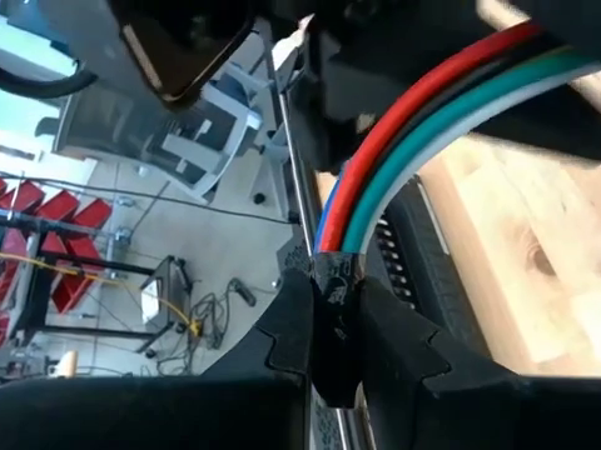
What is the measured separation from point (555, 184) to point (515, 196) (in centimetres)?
3.3

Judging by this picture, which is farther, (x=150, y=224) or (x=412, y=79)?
(x=150, y=224)

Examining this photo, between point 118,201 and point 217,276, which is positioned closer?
point 217,276

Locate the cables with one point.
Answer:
(425, 119)

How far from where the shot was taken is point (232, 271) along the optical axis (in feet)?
8.09

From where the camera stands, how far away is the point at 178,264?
2950mm

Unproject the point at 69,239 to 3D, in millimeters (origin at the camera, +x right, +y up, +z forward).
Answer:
(-2149, -135, 3761)

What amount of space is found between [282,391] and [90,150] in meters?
1.81

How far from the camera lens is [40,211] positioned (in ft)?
12.42

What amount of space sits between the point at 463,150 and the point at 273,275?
5.772 ft

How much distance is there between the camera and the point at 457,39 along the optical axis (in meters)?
0.12

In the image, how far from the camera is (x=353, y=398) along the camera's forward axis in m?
0.09

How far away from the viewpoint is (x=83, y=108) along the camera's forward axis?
148.5 centimetres

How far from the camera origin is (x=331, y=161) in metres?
0.17

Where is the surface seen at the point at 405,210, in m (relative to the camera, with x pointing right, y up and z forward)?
(0.113, 0.015, 0.437)

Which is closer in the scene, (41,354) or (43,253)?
(43,253)

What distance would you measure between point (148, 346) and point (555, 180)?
3.10m

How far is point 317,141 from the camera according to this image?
6.40 inches
